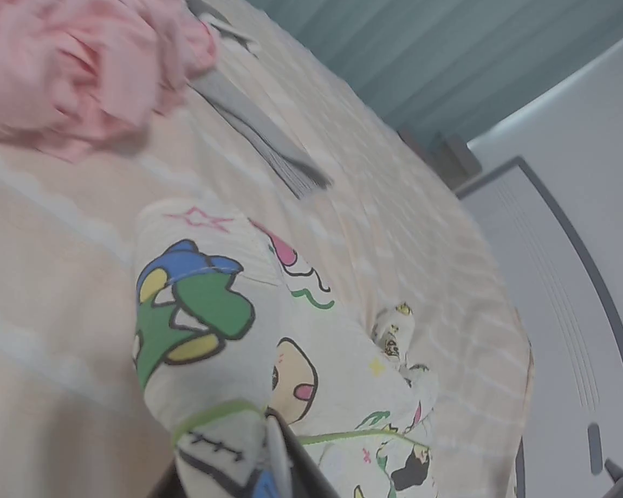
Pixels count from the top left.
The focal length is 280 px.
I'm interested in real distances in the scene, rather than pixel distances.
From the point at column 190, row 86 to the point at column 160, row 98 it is 8.5 cm.
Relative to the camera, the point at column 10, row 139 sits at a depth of 10.5 cm.
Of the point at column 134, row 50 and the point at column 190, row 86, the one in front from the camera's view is the point at column 134, row 50.
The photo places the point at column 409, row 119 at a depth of 155.2 cm.
